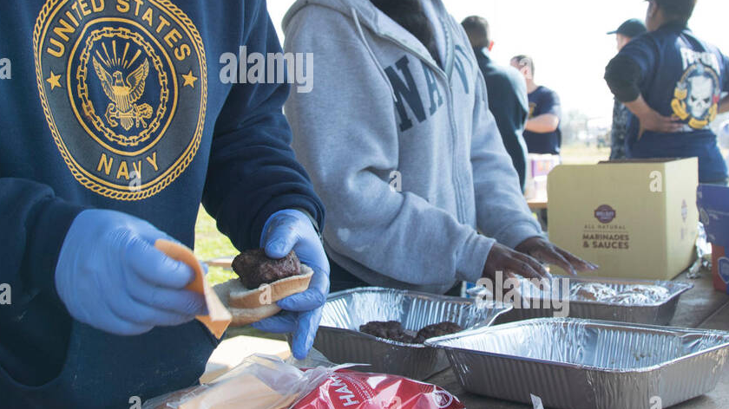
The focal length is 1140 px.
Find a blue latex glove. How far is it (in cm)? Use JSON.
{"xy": [122, 275], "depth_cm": 104.6}
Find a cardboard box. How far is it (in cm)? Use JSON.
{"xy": [627, 215], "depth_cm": 218.9}
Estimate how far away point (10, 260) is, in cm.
103.1
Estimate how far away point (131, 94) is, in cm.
125.1
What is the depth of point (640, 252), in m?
2.164
